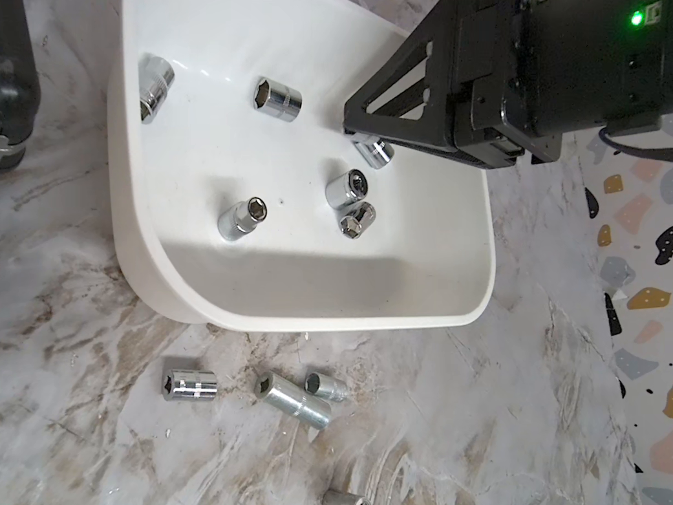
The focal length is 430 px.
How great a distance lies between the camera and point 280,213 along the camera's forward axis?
0.283m

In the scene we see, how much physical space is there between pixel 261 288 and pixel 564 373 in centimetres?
39.2

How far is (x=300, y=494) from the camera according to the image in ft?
0.820

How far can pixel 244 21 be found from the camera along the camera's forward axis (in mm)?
243

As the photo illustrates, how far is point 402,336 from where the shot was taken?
34.7 cm

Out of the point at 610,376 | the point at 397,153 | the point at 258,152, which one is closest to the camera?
the point at 258,152

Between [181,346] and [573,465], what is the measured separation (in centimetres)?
45.1

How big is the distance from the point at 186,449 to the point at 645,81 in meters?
0.249

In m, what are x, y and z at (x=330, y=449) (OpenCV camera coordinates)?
(-0.004, 0.119, 0.274)

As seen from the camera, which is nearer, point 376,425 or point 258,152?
point 258,152

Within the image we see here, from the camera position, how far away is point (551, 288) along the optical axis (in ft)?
1.756

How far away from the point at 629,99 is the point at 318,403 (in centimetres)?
19.1

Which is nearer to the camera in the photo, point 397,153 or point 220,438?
point 220,438

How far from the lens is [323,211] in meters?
0.310

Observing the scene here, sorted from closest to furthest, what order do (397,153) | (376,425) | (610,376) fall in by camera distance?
(376,425) < (397,153) < (610,376)

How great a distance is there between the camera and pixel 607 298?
685 millimetres

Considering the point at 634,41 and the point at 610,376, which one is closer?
the point at 634,41

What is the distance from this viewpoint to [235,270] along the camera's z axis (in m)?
0.247

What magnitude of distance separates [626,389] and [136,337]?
2.195ft

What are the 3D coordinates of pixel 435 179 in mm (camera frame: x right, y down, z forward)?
(64, -45, 347)

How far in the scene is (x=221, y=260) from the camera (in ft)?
0.796

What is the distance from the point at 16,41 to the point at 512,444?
0.452 metres

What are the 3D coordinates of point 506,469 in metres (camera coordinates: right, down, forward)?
(0.144, 0.180, 0.411)
